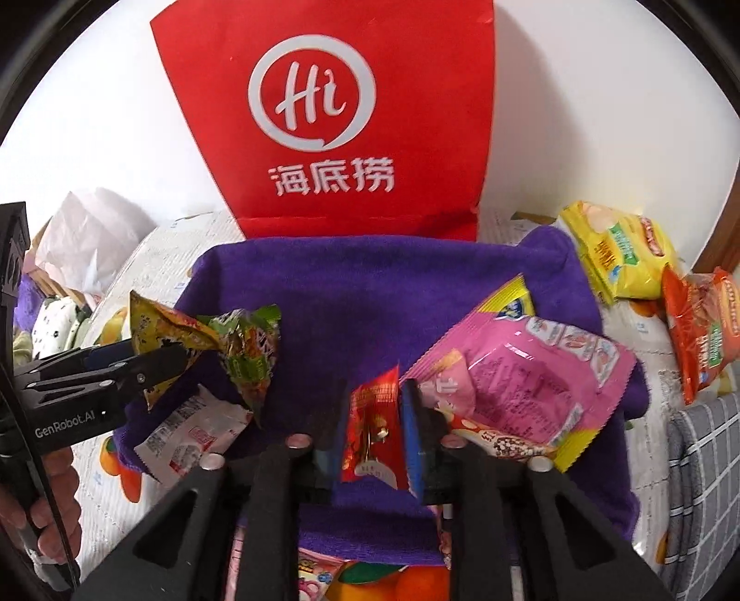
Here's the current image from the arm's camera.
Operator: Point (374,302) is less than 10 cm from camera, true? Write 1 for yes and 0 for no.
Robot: 0
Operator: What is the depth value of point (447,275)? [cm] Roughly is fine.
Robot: 22 cm.
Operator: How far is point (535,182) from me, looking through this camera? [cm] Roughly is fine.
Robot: 27 cm.
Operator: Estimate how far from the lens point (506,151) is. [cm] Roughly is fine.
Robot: 25 cm.
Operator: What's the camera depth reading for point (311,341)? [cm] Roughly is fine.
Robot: 21 cm.
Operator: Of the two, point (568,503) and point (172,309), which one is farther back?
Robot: Point (172,309).
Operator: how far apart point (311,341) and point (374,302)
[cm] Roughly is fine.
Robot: 6 cm.
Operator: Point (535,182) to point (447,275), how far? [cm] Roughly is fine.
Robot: 18 cm.
